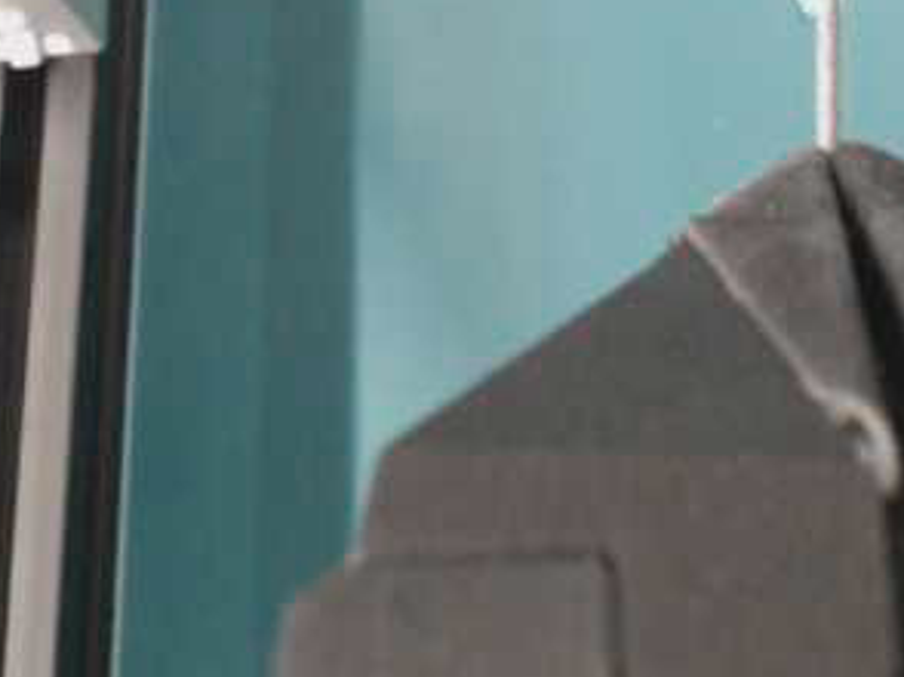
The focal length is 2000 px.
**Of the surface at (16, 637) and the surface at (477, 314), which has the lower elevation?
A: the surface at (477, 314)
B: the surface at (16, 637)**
A

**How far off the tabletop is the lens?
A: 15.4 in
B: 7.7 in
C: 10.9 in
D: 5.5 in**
C

